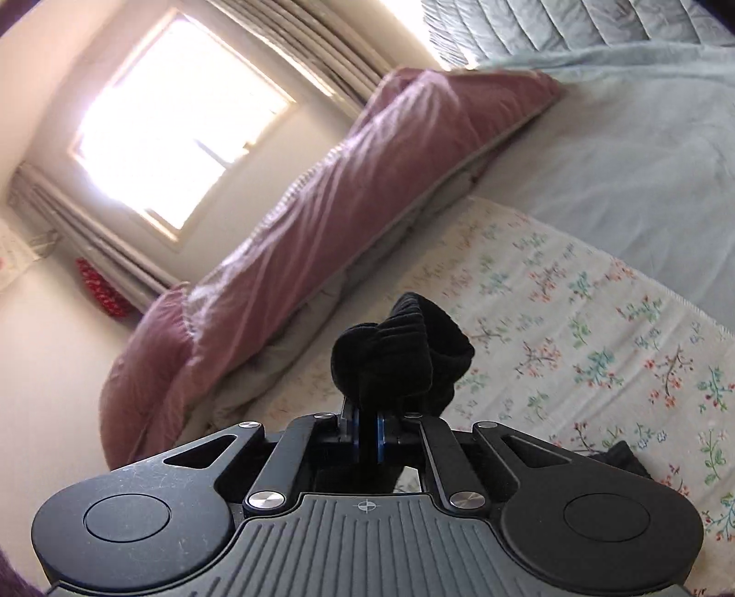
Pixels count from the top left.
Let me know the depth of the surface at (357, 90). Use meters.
roughly 1.857 meters
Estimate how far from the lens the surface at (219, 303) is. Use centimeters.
roughly 75.9 centimeters
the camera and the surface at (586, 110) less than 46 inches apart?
yes
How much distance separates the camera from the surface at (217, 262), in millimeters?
roughly 2338 millimeters
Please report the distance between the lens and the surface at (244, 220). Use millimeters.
roughly 2264 millimeters
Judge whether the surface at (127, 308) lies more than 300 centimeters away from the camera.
no
